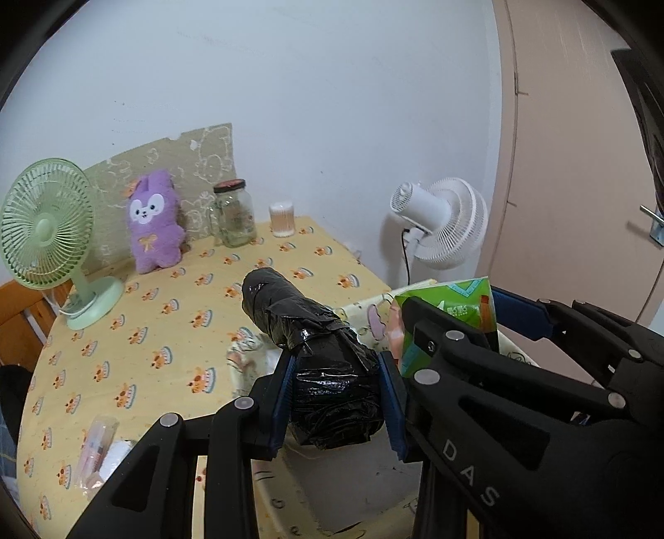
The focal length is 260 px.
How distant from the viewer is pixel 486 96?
674mm

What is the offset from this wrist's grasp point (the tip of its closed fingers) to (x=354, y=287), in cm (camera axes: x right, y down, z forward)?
(3.0, -3.9, 26.3)

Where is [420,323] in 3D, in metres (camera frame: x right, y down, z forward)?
(0.037, 0.014, 0.105)

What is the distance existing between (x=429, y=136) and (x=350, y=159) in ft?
1.043

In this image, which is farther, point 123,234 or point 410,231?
point 410,231

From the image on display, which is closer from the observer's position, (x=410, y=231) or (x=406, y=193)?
(x=406, y=193)

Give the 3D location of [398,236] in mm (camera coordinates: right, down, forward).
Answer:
(224, -189, 874)

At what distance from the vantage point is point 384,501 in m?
0.146

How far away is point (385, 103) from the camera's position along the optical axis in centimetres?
58.5

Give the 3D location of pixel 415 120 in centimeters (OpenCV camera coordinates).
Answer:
(25.5, -53.6, 65.1)

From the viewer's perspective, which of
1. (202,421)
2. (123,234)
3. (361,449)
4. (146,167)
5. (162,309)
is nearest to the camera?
(202,421)

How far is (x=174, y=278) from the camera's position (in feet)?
1.405

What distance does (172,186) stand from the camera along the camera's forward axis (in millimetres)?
450

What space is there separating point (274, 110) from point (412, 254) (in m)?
0.550

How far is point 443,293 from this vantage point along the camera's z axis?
0.117 m

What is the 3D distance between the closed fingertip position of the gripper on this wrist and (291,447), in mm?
116

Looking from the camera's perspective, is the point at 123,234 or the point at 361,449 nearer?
the point at 361,449

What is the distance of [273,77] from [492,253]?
112.5 centimetres

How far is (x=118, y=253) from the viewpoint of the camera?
47.7 centimetres

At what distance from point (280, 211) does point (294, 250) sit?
0.104 metres

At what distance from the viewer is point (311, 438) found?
94 millimetres

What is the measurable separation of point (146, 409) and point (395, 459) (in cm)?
26.7

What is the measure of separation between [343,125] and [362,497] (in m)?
0.742

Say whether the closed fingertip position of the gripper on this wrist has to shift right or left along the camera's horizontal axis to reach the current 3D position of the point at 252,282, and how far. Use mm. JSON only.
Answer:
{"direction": "left", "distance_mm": 43}

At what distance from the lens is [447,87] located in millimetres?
610

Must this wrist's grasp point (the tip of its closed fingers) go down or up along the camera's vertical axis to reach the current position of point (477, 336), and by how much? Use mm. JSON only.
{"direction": "up", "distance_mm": 18}

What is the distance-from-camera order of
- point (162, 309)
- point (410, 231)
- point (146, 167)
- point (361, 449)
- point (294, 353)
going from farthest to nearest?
point (410, 231)
point (146, 167)
point (162, 309)
point (361, 449)
point (294, 353)
